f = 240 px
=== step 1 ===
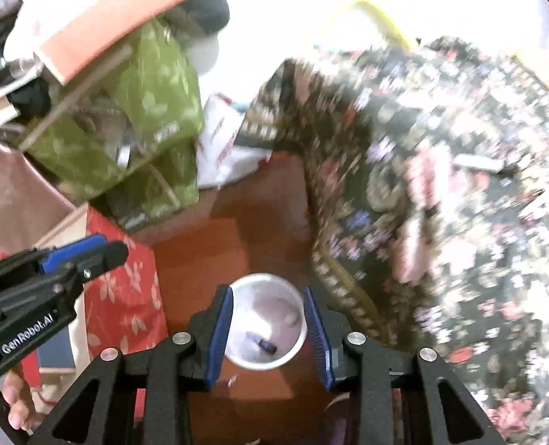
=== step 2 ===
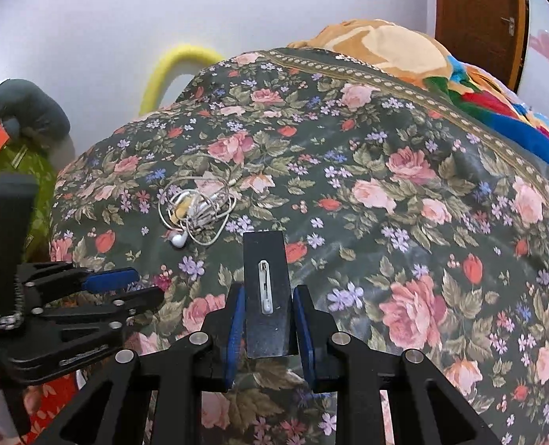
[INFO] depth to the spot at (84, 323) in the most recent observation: 0.10 m
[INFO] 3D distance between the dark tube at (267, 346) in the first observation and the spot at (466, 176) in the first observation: 0.55 m
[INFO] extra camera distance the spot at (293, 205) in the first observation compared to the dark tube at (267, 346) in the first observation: 0.23 m
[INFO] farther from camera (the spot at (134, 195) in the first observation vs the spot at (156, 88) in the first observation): the spot at (134, 195) in the first observation
